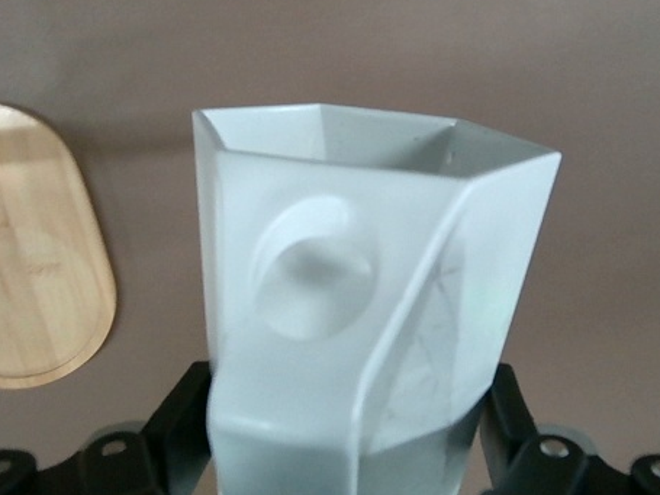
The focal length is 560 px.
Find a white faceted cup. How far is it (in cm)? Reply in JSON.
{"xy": [369, 234], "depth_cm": 12.6}
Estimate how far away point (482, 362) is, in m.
0.153
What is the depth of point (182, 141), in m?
0.437
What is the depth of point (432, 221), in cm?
12.4
